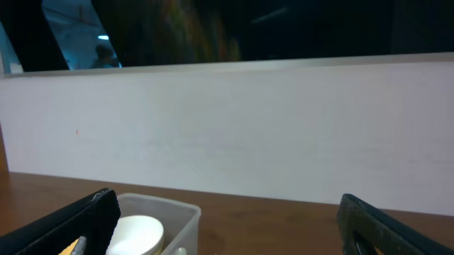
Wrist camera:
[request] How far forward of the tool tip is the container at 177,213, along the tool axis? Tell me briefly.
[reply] 24.5cm or so.
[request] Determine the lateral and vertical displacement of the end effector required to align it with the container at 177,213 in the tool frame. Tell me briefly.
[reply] 8.8cm left and 25.0cm down in the tool frame.
